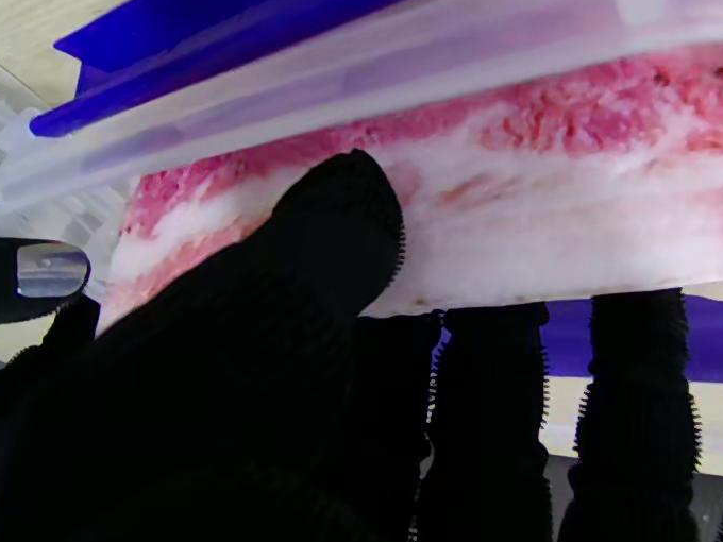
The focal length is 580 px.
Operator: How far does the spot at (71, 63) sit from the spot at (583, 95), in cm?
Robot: 17.1 cm.
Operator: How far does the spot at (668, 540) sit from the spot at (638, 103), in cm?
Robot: 8.3 cm.
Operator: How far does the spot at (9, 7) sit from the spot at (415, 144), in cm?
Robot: 14.7 cm.
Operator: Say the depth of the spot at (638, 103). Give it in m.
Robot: 0.091 m.
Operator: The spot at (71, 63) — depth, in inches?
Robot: 7.8 in.
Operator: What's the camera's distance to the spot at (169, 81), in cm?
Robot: 14.0 cm.
